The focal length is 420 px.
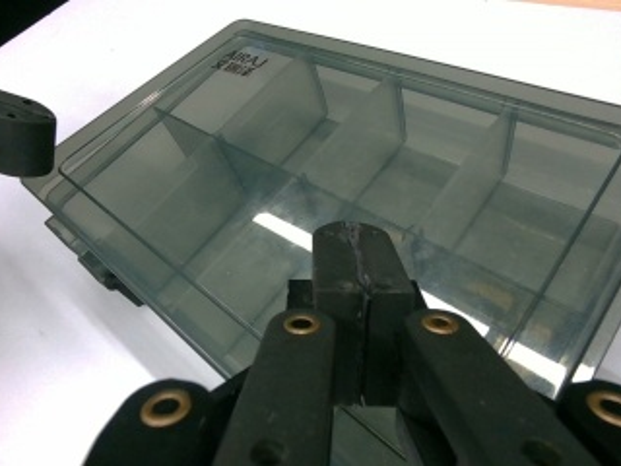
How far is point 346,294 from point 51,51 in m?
0.41

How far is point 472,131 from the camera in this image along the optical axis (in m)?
0.17

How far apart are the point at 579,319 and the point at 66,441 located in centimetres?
17.9

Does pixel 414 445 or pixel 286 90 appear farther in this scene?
pixel 286 90

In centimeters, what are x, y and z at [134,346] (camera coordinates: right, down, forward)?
(-7.4, 4.8, 17.8)

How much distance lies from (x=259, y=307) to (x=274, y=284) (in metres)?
0.01

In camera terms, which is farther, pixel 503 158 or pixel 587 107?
pixel 503 158

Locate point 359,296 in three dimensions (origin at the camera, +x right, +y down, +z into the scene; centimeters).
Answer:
(0.9, 1.2, 7.9)

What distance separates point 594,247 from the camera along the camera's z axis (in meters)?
0.11

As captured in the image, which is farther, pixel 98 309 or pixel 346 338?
pixel 98 309

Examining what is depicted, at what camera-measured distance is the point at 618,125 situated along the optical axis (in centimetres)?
12.6

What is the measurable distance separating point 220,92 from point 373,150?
0.268 feet

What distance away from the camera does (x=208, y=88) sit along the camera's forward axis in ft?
0.69

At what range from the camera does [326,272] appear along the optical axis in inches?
3.38

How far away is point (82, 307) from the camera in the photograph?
0.20 m

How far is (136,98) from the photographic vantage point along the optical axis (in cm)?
20.2

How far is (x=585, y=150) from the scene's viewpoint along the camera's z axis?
14.1cm

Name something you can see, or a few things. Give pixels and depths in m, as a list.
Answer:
- lid we see dividers (276, 103): 0.197 m
